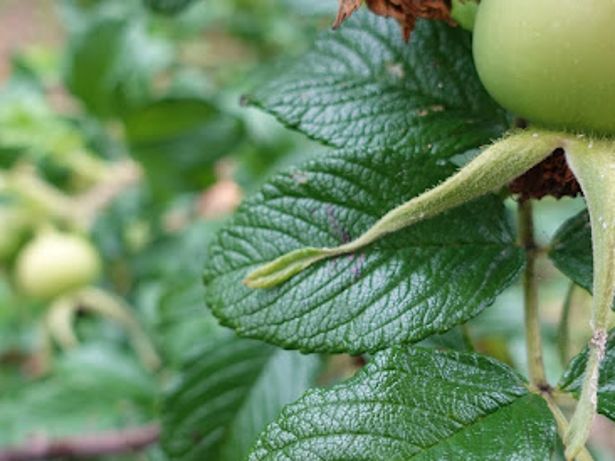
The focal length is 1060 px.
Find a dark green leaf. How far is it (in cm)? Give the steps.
Pixel: (370, 276)
Endpoints: (205, 270), (515, 246)
Apparent span = √((515 - 205)² + (270 - 246)²) = 311 px
Physical span ≈ 3.3 cm
Distance = focal length · physical span / apparent span = 1060 · 3.3 / 311 = 11.2 cm
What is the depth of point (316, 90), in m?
0.12
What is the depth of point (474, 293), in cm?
11.1
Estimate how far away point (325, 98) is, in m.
0.12
